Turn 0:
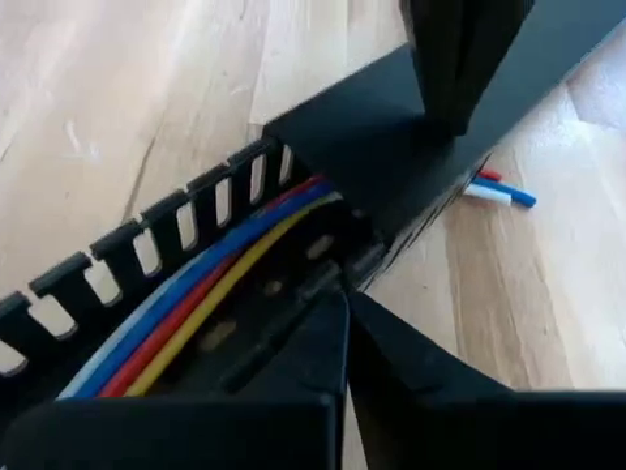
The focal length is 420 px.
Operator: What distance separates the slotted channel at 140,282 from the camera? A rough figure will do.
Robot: 12 centimetres.
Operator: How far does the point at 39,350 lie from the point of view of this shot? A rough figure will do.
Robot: 11 centimetres.
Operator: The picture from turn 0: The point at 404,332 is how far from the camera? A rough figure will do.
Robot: 8 centimetres.
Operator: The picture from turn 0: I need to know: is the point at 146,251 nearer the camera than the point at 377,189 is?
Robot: Nope.
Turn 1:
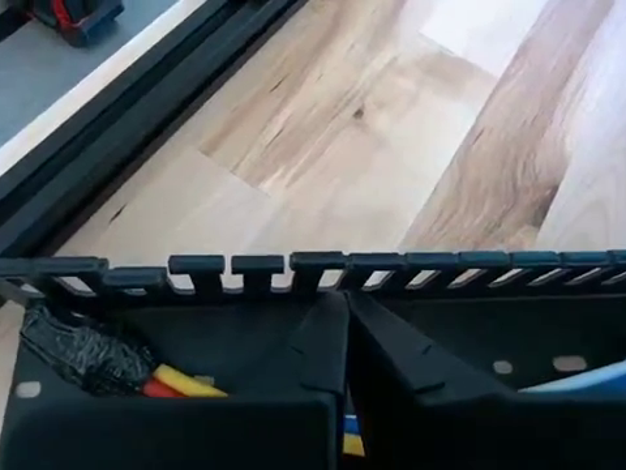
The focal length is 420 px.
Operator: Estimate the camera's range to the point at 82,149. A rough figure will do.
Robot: 13 centimetres.
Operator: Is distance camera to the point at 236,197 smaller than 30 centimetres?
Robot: Yep.
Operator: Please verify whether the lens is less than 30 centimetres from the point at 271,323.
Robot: Yep.
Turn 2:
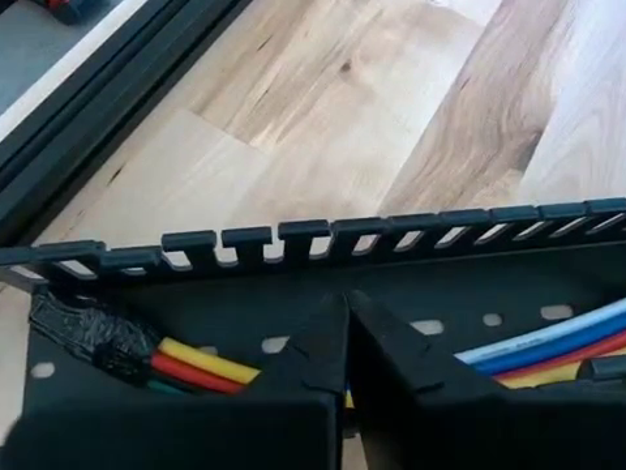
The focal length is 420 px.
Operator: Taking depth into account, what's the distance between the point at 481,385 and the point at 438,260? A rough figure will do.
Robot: 9 centimetres.
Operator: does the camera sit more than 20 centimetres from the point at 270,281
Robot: Nope.
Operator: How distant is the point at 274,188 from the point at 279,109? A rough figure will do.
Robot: 3 centimetres.
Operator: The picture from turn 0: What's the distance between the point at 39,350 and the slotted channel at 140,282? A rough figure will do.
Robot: 3 centimetres.
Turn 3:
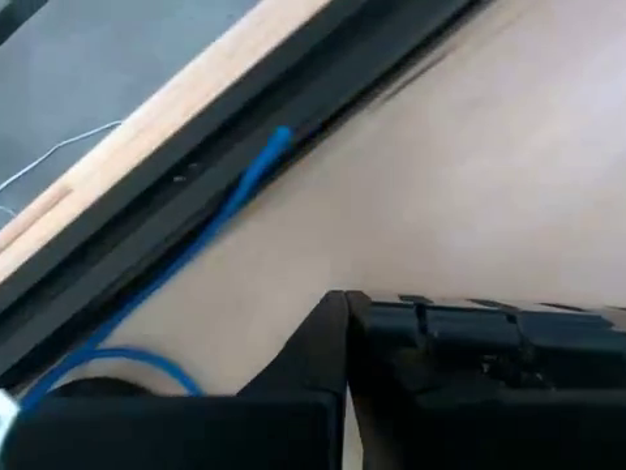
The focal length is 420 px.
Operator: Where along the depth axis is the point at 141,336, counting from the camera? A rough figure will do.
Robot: 11 centimetres.
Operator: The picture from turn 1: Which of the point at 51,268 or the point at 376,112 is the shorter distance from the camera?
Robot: The point at 51,268.
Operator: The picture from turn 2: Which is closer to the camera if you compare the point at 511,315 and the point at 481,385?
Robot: The point at 481,385.
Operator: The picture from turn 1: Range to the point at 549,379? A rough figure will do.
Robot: 13 centimetres.
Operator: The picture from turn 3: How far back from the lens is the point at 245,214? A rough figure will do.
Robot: 11 centimetres.
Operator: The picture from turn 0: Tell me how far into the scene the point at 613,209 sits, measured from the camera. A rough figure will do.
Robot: 19 centimetres.
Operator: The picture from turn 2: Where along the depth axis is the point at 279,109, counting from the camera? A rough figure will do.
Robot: 16 centimetres.
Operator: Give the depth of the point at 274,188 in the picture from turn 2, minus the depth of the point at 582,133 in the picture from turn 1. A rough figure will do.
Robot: -3 centimetres.
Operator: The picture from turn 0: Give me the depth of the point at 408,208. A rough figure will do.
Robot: 11 centimetres.
